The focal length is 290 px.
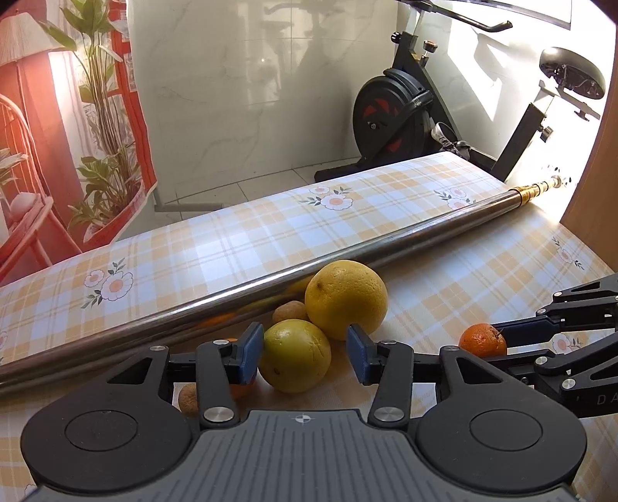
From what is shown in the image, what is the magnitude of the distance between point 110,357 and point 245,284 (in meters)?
0.121

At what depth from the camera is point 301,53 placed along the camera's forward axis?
3.413 ft

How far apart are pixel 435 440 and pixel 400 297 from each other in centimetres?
19.5

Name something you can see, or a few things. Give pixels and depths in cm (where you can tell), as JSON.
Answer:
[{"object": "yellow-green citrus fruit", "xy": [296, 355], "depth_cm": 15.8}, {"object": "steel pole", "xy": [241, 289], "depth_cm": 20.6}, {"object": "brown kiwi", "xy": [290, 312]}, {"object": "large yellow grapefruit", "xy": [346, 299], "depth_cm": 17.6}, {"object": "orange", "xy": [240, 388]}, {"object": "exercise bike", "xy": [406, 116], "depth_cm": 93.2}]

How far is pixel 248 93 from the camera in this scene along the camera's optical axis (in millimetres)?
1062

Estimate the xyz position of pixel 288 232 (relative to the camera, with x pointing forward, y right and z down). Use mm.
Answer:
(300, -16, -30)

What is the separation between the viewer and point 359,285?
0.583 ft

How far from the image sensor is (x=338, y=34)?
103.1cm

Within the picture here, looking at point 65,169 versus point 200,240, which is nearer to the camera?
point 200,240

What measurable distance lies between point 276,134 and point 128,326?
4.090ft

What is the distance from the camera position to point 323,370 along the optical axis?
16.4cm

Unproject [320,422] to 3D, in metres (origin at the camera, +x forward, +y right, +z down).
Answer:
(0.060, 0.004, 0.037)

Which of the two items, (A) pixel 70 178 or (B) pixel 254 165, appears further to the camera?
(B) pixel 254 165

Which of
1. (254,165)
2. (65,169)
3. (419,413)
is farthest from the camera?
(254,165)

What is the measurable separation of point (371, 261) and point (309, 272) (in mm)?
58

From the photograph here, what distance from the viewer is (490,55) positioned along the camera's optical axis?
729 mm

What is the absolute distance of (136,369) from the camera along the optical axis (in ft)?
0.252

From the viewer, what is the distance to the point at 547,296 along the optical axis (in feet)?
0.749
